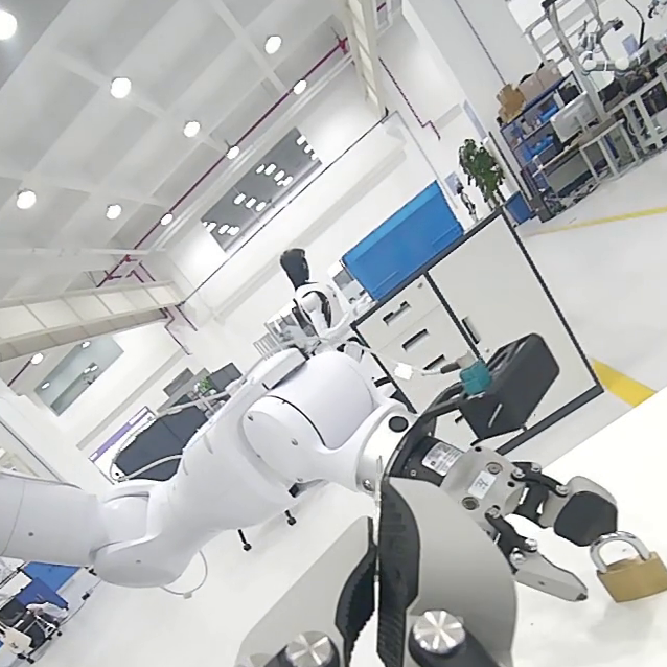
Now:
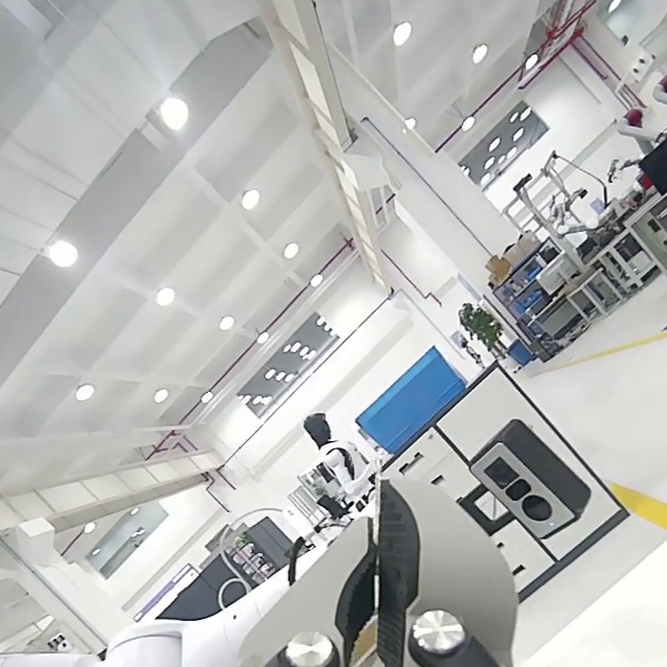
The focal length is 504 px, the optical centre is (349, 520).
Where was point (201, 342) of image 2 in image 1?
[161, 150]
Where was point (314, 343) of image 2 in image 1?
[291, 167]
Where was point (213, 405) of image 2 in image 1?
[174, 229]
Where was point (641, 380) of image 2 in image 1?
[638, 253]
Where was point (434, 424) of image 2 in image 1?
[425, 273]
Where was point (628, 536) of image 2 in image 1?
[598, 411]
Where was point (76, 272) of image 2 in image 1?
[16, 48]
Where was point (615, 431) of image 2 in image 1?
[601, 306]
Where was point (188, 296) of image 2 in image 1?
[148, 90]
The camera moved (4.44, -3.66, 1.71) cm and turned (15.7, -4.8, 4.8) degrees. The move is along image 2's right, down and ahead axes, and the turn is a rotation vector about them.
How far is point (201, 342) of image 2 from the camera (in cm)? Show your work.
In image 1: (161, 150)
Lens distortion: too large to triangulate
Depth by eye ≈ 577.3 cm
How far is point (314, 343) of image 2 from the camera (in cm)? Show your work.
In image 1: (291, 167)
Lens distortion: too large to triangulate
Depth by eye ≈ 614.7 cm
